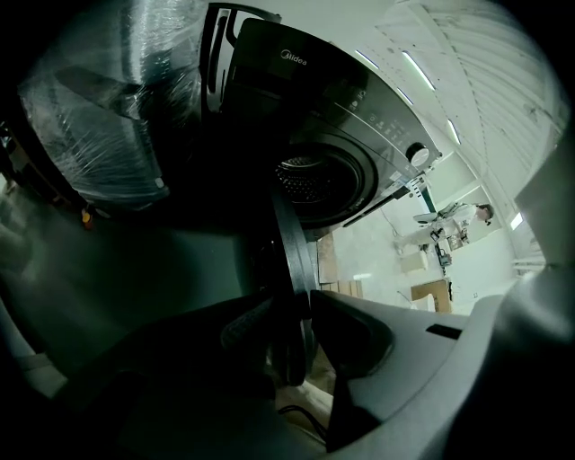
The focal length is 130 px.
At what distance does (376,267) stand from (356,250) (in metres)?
0.45

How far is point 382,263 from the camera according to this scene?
1683 millimetres

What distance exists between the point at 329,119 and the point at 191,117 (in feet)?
1.99

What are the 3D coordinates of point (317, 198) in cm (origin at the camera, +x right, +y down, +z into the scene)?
(13.6, -14.3, 62.9)

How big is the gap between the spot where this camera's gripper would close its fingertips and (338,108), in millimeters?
313

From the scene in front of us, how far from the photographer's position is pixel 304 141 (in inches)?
11.19

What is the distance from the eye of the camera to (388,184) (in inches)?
15.23

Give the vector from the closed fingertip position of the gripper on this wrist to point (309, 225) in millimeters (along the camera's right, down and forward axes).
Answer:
(97, -64, 576)

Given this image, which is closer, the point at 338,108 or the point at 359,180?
the point at 338,108

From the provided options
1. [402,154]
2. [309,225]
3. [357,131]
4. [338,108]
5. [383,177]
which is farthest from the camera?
[309,225]

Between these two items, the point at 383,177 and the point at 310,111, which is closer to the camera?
the point at 310,111

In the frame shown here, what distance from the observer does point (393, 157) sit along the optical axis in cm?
29.1

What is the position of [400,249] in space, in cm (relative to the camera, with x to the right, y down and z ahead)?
(190.2, 36.3, 193.4)

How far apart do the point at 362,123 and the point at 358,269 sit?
1602mm

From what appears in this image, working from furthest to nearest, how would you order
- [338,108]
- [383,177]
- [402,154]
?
1. [383,177]
2. [402,154]
3. [338,108]

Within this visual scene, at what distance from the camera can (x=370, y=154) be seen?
29.1 cm

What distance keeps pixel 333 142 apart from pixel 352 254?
1.49m

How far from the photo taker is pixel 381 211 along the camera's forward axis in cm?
207.0

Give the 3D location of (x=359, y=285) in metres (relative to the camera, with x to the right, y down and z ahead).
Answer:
(0.722, 0.583, 1.235)

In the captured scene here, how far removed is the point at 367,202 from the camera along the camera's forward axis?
1.592ft

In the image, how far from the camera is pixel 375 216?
1.94 meters

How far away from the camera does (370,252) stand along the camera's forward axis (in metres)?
1.65

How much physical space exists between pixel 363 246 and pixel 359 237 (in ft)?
0.41

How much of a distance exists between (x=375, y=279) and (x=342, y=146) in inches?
72.50

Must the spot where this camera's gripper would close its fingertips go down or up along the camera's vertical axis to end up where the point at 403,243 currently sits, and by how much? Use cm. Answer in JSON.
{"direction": "down", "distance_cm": 22.3}
